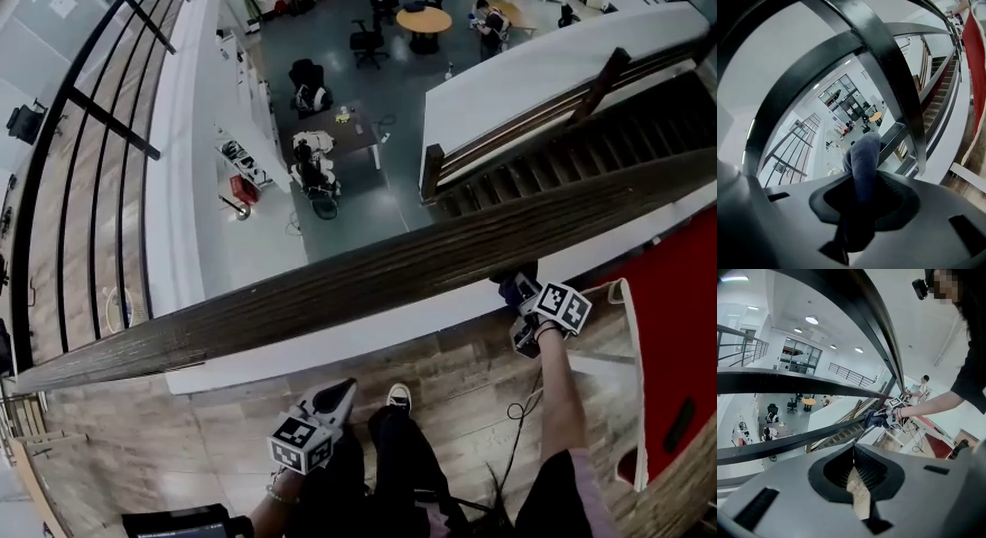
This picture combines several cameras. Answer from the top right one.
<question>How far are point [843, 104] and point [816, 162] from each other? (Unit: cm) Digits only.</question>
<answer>732.0</answer>
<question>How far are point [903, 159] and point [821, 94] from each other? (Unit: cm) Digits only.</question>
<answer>850.3</answer>
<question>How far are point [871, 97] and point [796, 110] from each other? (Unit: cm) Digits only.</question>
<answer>725.0</answer>
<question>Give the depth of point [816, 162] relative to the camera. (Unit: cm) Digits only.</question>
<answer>198.4</answer>
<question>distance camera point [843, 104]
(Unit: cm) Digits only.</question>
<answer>816.5</answer>
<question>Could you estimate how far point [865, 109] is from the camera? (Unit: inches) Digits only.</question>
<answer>346.6</answer>
